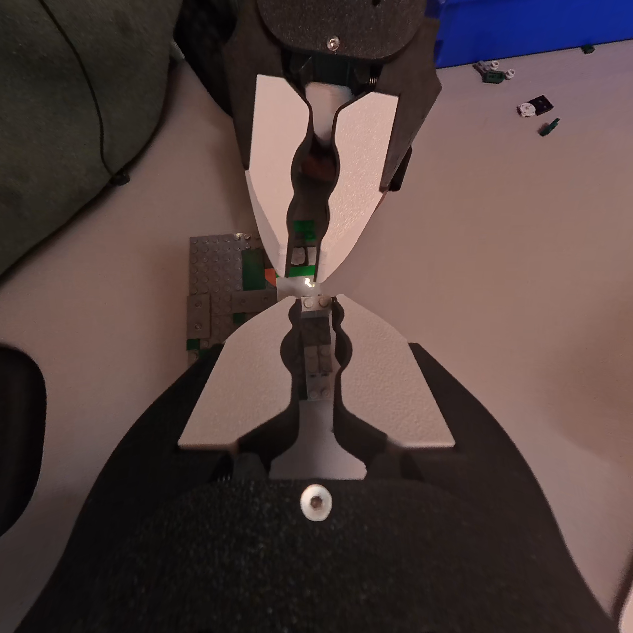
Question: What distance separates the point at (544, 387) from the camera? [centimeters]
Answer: 19.4 centimeters

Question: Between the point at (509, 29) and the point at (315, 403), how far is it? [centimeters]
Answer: 36.5 centimeters

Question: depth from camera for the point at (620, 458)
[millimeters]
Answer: 184 millimeters

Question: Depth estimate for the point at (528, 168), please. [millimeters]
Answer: 238 millimeters

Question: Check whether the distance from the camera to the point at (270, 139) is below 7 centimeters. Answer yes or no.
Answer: no

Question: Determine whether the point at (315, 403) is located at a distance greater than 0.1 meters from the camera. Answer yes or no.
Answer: yes

